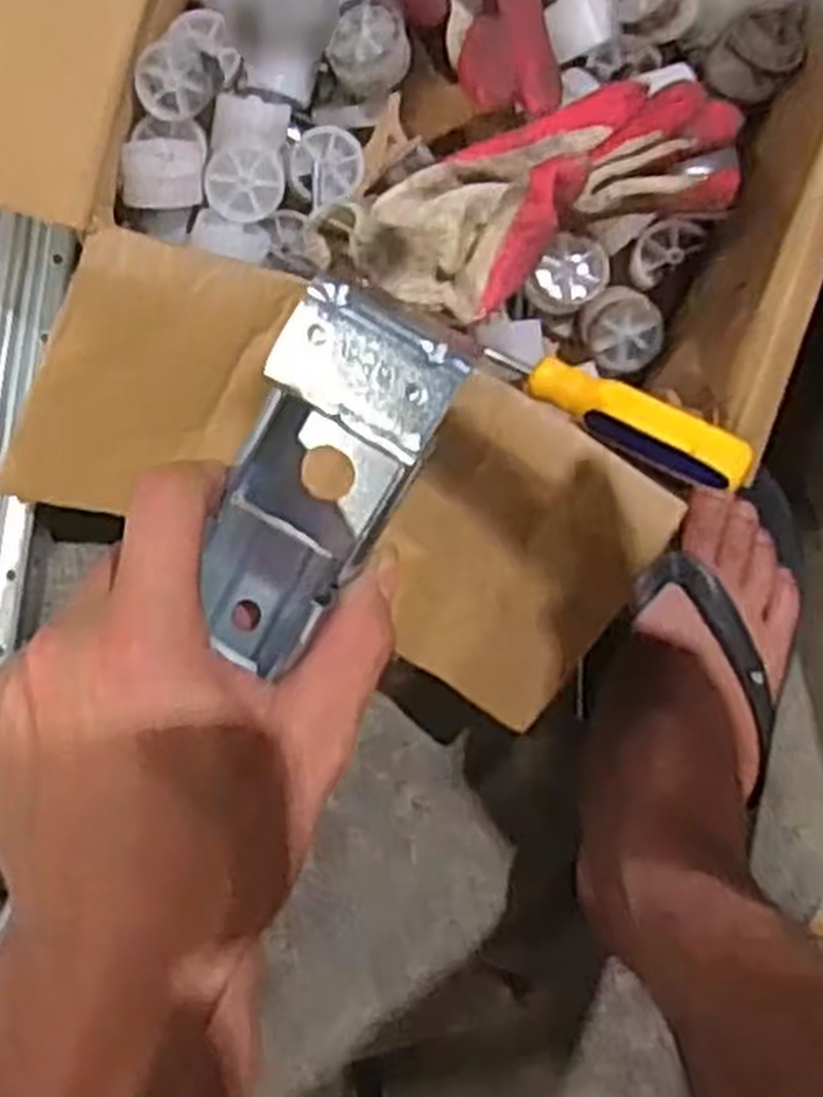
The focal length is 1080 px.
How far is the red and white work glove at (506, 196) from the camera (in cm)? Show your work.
Opposite edges: (360, 280), (740, 112)
True size ≈ 17.8 cm
Size in the image = sqrt((740 - 360)^2 + (280 - 112)^2) = 415 px
Depth = focal length * true size / size in the image = 1080 * 17.8 / 415 = 46.3 cm
